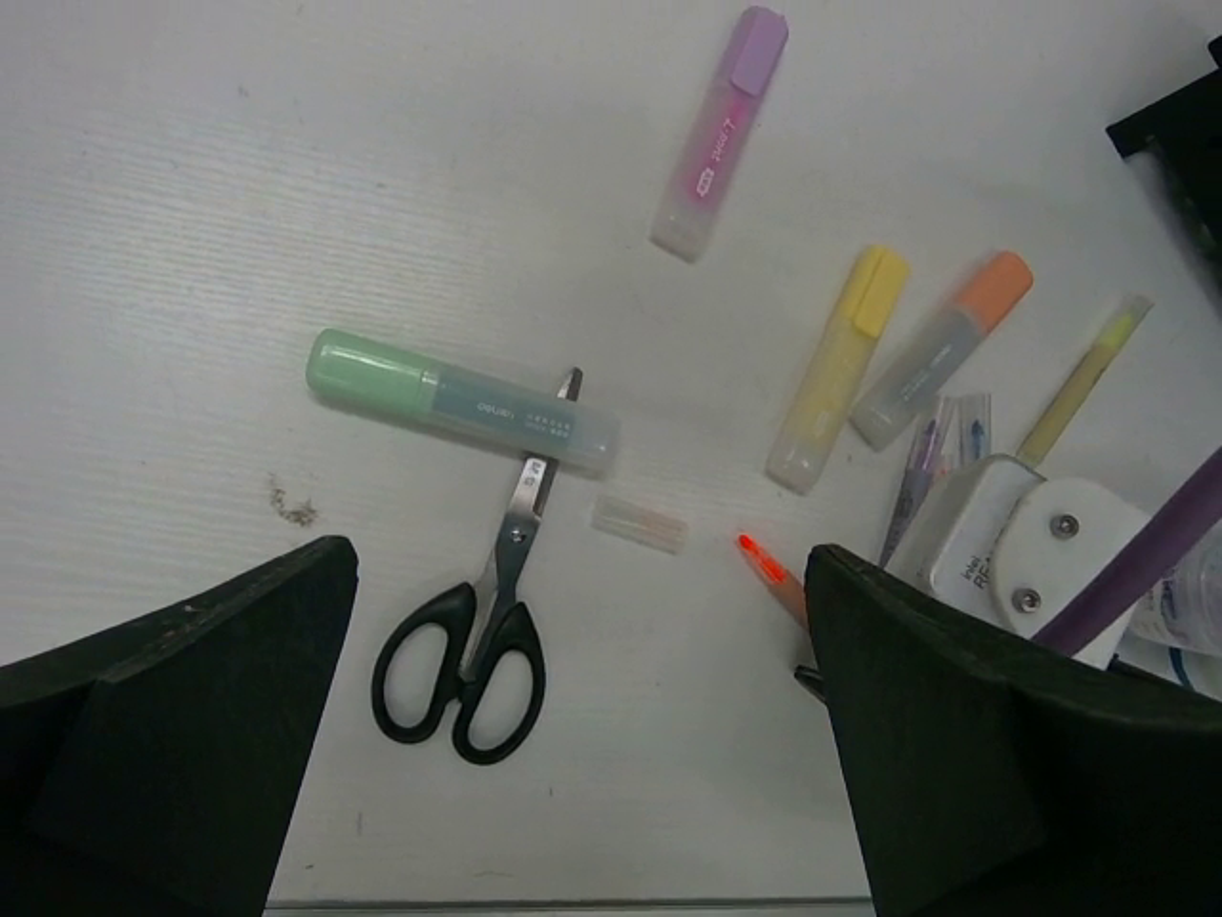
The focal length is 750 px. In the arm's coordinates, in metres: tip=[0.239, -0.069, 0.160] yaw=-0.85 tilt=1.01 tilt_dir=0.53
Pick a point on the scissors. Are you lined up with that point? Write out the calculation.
Scissors: at (480, 640)
Going straight down, the gripper lands at: (475, 549)
Error right in the image ≈ 0.002 m
Error up in the image ≈ -0.034 m
Image right, in the arm's axes = (cos(yaw), sin(yaw)) = (cos(-0.85), sin(-0.85)) = (0.660, -0.751)
Image up, in the arm's axes = (-sin(yaw), cos(yaw)) = (0.751, 0.660)
Move = error right * image right + error up * image up = 0.002 * (0.660, -0.751) + (-0.034) * (0.751, 0.660) = (-0.024, -0.024) m
Target = tip + move = (0.239, -0.069) + (-0.024, -0.024) = (0.215, -0.093) m
Length of the move = sqrt((-0.024)^2 + (-0.024)^2) = 0.034 m
Lined up (within 0.02 m)? 0.034 >= 0.02, so no
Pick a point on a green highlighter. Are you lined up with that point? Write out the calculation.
Green highlighter: at (461, 400)
Going straight down, the gripper lands at: (475, 549)
Error right in the image ≈ -0.009 m
Error up in the image ≈ 0.055 m
Image right, in the arm's axes = (cos(yaw), sin(yaw)) = (cos(-0.85), sin(-0.85)) = (0.660, -0.751)
Image up, in the arm's axes = (-sin(yaw), cos(yaw)) = (0.751, 0.660)
Move = error right * image right + error up * image up = -0.009 * (0.660, -0.751) + 0.055 * (0.751, 0.660) = (0.035, 0.043) m
Target = tip + move = (0.239, -0.069) + (0.035, 0.043) = (0.274, -0.026) m
Length of the move = sqrt(0.035^2 + 0.043^2) = 0.055 m
Lined up (within 0.02 m)? 0.055 >= 0.02, so no
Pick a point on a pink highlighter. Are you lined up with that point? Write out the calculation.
Pink highlighter: at (720, 130)
Going straight down, the gripper lands at: (475, 549)
Error right in the image ≈ 0.096 m
Error up in the image ≈ 0.178 m
Image right, in the arm's axes = (cos(yaw), sin(yaw)) = (cos(-0.85), sin(-0.85)) = (0.660, -0.751)
Image up, in the arm's axes = (-sin(yaw), cos(yaw)) = (0.751, 0.660)
Move = error right * image right + error up * image up = 0.096 * (0.660, -0.751) + 0.178 * (0.751, 0.660) = (0.197, 0.045) m
Target = tip + move = (0.239, -0.069) + (0.197, 0.045) = (0.436, -0.024) m
Length of the move = sqrt(0.197^2 + 0.045^2) = 0.202 m
Lined up (within 0.02 m)? 0.202 >= 0.02, so no
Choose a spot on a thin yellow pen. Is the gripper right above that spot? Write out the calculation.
Thin yellow pen: at (1083, 379)
Going straight down, the gripper lands at: (475, 549)
Error right in the image ≈ 0.300 m
Error up in the image ≈ 0.087 m
Image right, in the arm's axes = (cos(yaw), sin(yaw)) = (cos(-0.85), sin(-0.85)) = (0.660, -0.751)
Image up, in the arm's axes = (-sin(yaw), cos(yaw)) = (0.751, 0.660)
Move = error right * image right + error up * image up = 0.300 * (0.660, -0.751) + 0.087 * (0.751, 0.660) = (0.263, -0.168) m
Target = tip + move = (0.239, -0.069) + (0.263, -0.168) = (0.502, -0.237) m
Length of the move = sqrt(0.263^2 + (-0.168)^2) = 0.312 m
Lined up (within 0.02 m)? 0.312 >= 0.02, so no
